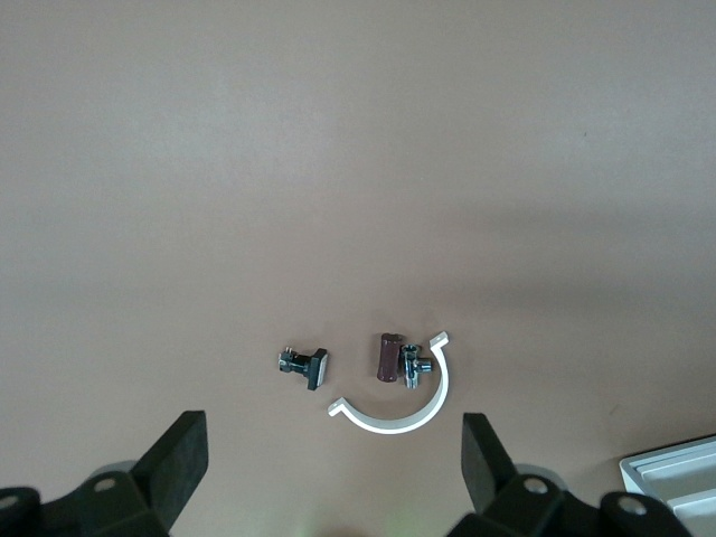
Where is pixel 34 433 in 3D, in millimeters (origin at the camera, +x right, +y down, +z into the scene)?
(-503, 246, 660)

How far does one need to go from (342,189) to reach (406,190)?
8.1cm

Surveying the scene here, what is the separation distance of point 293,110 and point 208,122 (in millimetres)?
109

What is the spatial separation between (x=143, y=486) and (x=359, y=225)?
0.473 metres

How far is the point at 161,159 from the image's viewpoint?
21.90 inches

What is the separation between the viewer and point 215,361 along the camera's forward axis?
620 millimetres

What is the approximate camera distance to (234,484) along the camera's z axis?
2.189 feet

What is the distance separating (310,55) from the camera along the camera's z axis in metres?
0.520

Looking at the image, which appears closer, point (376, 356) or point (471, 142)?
point (471, 142)

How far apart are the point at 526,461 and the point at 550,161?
0.429m

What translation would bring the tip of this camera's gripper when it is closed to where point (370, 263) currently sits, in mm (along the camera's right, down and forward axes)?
(23, -75, 413)

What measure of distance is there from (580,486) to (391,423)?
303 mm

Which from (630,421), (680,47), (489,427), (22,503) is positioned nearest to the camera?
(22,503)

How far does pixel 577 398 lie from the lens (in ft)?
2.001

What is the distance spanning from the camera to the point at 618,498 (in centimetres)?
10.0

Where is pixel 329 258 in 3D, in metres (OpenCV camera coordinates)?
(-0.043, -0.019, 0.578)

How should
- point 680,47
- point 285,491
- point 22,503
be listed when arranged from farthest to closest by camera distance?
point 285,491, point 680,47, point 22,503

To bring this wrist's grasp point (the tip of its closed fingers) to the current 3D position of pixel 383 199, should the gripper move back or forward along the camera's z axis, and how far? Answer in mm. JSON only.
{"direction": "forward", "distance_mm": 393}

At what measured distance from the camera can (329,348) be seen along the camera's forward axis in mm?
608

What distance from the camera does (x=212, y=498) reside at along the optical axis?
675 millimetres

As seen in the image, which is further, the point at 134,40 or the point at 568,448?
the point at 568,448

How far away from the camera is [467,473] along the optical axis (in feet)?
0.466

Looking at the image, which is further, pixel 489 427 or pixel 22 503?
pixel 489 427

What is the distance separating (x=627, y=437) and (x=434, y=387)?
29.0 cm

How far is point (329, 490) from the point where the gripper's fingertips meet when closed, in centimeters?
56.8

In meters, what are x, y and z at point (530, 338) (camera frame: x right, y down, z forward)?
(0.232, 0.089, 0.592)

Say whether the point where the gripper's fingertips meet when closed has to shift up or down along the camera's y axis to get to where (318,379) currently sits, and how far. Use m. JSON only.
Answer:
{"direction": "down", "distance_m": 0.083}
